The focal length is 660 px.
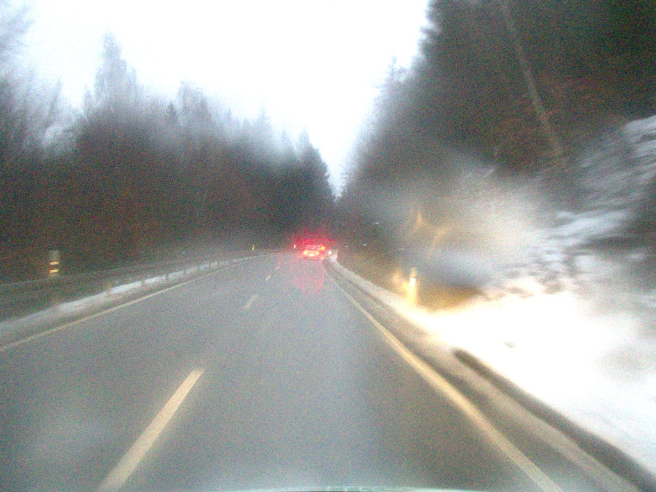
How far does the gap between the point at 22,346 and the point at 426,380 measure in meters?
5.87

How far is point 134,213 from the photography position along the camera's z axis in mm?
34465

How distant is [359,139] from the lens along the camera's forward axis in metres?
57.3

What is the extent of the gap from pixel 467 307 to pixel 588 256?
2450 millimetres

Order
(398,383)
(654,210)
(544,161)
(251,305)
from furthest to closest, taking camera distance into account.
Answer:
(544,161), (251,305), (654,210), (398,383)

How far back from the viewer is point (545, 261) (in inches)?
511

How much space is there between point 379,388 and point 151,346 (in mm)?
4095

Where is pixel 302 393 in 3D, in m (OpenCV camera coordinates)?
(-0.26, 1.47, 6.93)

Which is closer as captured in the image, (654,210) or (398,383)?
(398,383)

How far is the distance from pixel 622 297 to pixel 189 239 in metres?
44.1

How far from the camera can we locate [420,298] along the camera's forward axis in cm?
1478

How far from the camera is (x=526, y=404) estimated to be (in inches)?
260

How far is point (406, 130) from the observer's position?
44655mm

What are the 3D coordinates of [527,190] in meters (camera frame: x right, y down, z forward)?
(6.43, -1.69, 21.33)

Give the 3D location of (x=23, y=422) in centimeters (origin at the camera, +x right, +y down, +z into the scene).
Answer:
(-263, 145, 572)

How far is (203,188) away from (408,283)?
42.9 m

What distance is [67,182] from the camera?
41.4 meters

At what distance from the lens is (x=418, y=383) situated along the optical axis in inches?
298

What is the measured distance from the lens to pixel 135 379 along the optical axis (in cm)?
745

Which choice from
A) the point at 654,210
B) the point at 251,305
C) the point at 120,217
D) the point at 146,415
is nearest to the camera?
the point at 146,415

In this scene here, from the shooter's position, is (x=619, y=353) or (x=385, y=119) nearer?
(x=619, y=353)

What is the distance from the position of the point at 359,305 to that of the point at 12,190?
11.8 m

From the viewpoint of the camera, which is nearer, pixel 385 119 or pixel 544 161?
pixel 544 161
